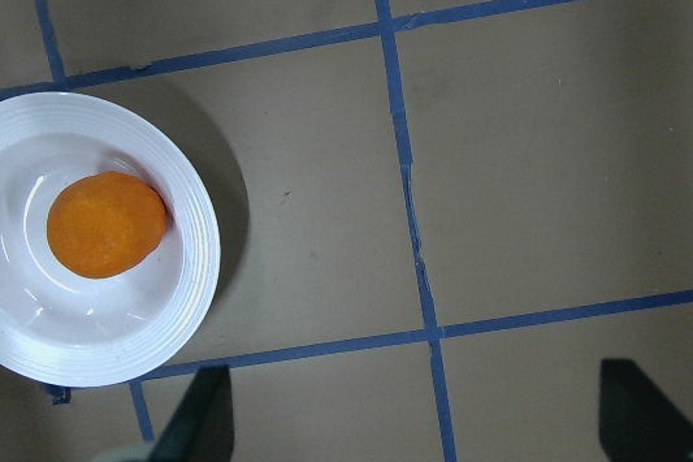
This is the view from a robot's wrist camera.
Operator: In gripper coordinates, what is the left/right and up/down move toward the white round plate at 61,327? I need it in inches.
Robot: 10 left and 4 down
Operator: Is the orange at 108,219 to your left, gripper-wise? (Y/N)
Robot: Y
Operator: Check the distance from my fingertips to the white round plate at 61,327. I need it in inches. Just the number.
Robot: 16
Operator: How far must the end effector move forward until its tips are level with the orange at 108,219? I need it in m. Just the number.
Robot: 0.24
